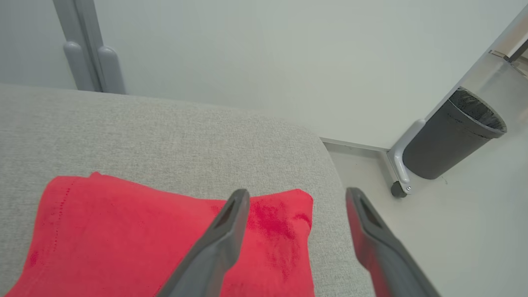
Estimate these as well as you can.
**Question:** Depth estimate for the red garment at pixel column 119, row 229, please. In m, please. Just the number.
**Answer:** 0.175

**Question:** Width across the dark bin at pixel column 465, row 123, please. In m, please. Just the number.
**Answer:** 0.191

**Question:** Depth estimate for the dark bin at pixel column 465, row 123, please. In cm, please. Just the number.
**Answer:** 78.7

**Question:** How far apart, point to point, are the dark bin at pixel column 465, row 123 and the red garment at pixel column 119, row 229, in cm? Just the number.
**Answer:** 95.5

